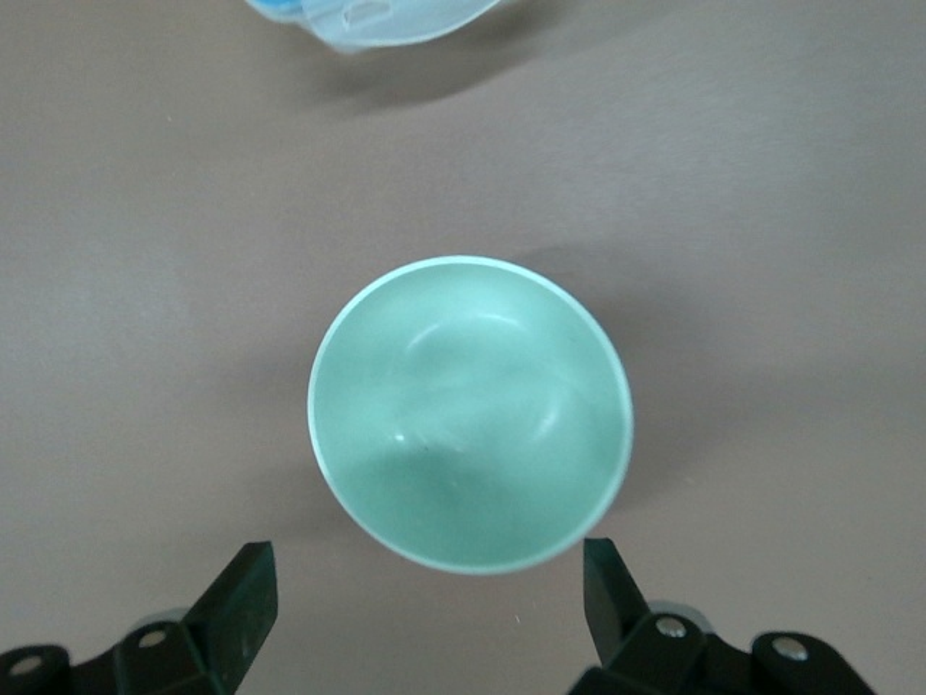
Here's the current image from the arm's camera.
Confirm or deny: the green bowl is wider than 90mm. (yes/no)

yes

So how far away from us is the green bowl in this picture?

279mm

